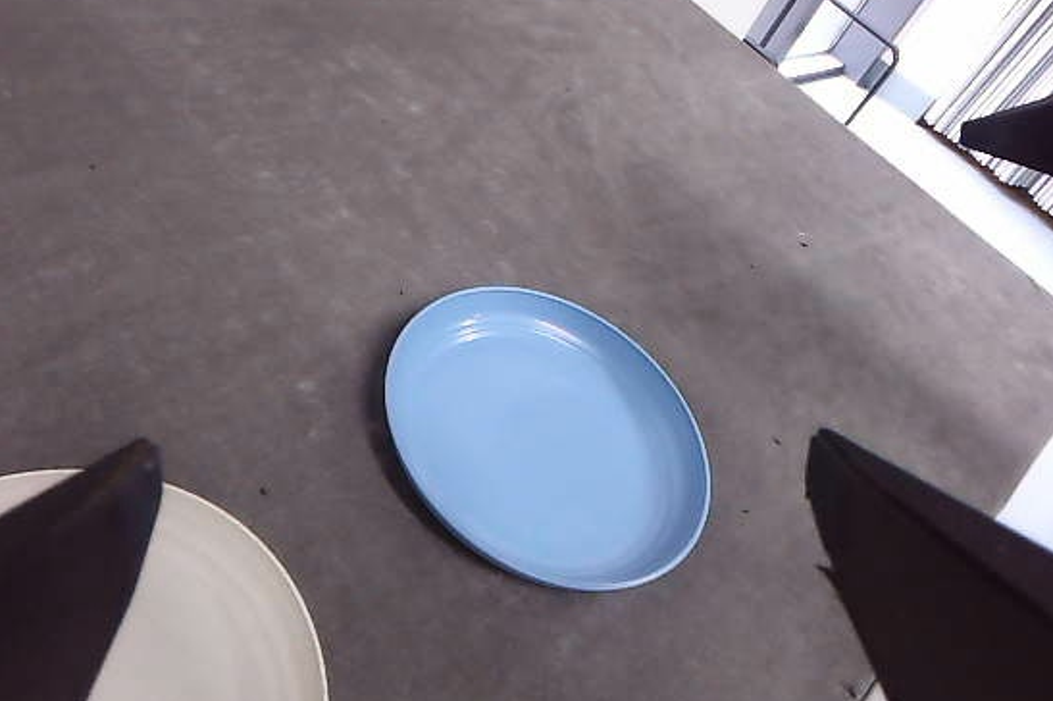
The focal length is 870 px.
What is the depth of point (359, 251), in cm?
57.2
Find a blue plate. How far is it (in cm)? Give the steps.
Pixel: (549, 432)
Edges: (417, 311), (673, 567)
Size in the image = √((673 - 417)² + (567 - 311)²) = 362 px
Physical size ≈ 19.7 cm
Distance = focal length × physical size / size in the image = 870 × 19.7 / 362 = 47.3 cm
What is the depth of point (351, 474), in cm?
45.0
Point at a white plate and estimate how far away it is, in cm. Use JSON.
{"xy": [245, 634], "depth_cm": 37.0}
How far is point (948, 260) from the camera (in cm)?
87.6
